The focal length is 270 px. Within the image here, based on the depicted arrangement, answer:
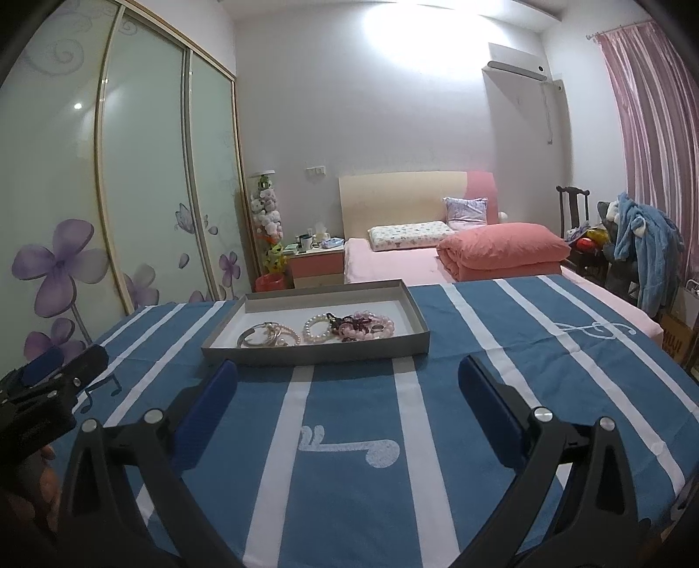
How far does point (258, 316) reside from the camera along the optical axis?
1.639 feet

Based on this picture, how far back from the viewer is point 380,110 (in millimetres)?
2003

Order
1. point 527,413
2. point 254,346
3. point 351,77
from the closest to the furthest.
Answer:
point 527,413 → point 254,346 → point 351,77

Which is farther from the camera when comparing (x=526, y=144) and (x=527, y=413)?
(x=526, y=144)

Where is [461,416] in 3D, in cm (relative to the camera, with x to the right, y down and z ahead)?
(11.5, 13.3, 23.1)

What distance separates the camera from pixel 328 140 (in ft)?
6.920

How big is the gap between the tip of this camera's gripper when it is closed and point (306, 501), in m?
0.148

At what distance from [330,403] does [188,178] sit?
1692 millimetres

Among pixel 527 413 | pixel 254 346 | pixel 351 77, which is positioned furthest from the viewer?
pixel 351 77

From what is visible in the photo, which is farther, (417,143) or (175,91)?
(417,143)

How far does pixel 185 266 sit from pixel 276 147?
4.520 ft

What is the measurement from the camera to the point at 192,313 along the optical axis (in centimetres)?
54.3

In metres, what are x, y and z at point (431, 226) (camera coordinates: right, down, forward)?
(0.673, -0.474, 2.071)

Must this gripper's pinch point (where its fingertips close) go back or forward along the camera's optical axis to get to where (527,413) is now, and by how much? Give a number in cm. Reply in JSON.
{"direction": "back", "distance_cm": 6.4}

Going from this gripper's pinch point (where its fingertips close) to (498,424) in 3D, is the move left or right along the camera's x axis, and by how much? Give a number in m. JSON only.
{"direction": "right", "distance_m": 0.049}

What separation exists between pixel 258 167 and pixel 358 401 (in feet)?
7.850

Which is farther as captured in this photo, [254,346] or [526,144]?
[526,144]

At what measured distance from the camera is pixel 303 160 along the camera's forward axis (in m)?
2.169

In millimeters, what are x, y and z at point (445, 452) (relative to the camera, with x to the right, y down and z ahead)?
(87, 150, 195)

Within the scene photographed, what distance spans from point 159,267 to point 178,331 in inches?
36.90

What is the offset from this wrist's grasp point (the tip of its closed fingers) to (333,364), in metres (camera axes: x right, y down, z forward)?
(-0.021, 0.068, 0.214)

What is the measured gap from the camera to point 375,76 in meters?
1.882

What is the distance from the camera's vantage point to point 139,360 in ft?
1.188

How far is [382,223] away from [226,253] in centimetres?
131.5

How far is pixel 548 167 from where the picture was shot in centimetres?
208.3

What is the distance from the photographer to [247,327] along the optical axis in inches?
18.05

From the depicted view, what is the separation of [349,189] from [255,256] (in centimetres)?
105.7
